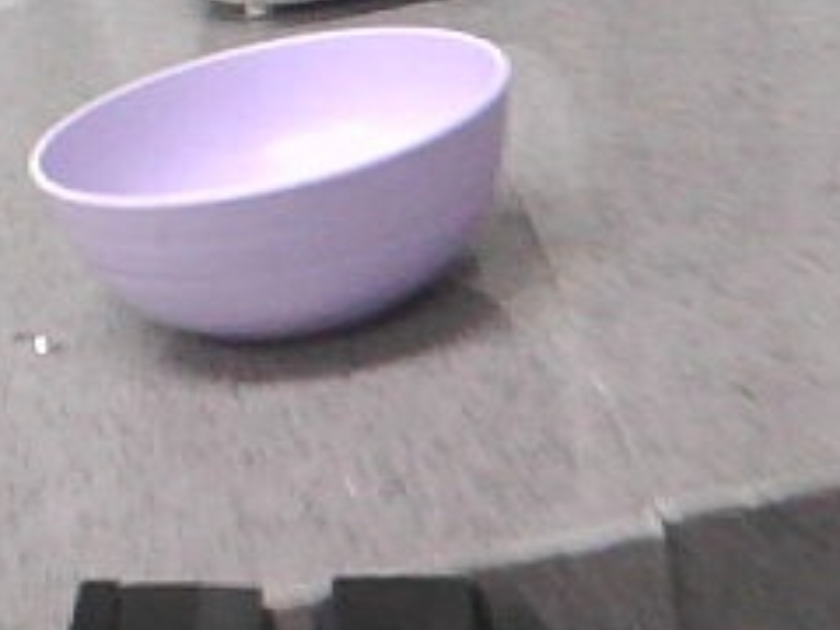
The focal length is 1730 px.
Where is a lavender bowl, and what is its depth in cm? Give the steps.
Position in the image: (281, 187)
Endpoints: (73, 233), (501, 142)
Size in the image = √((501 − 73)² + (233 − 142)²) = 438 px
Real size ≈ 11.2 cm
Depth = focal length × real size ÷ size in the image = 1730 × 11.2 ÷ 438 = 44.2 cm
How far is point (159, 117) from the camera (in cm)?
52.6
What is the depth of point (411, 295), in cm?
46.1
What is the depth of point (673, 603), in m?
0.360
